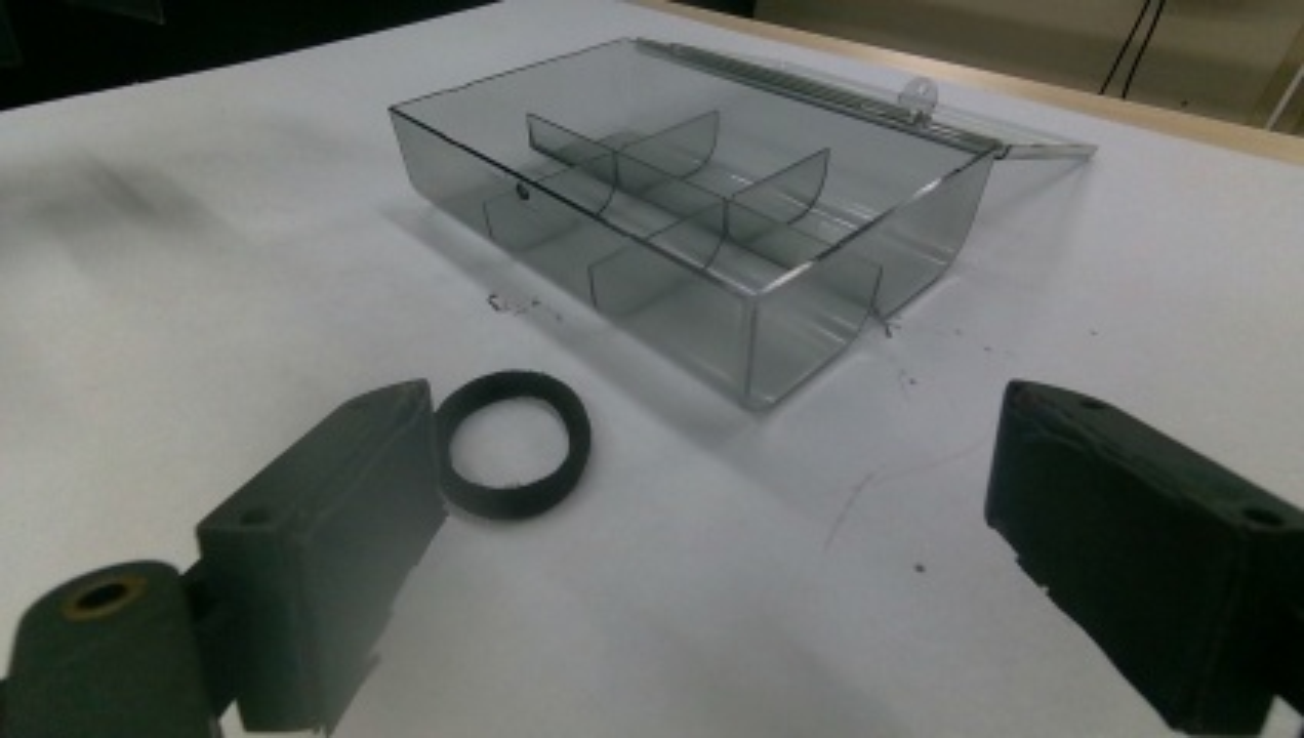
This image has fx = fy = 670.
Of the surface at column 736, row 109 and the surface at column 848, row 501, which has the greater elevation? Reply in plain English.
The one that's higher is the surface at column 736, row 109.

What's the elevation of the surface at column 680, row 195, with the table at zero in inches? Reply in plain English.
The surface at column 680, row 195 is 0.8 inches above the table.

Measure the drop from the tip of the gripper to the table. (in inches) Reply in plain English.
The tool tip's height over the table is 2.1 inches.

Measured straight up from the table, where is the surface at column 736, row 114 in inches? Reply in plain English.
The surface at column 736, row 114 is 1.0 inches above the table.

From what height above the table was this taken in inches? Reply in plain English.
The lens's height over the table is 5.3 inches.

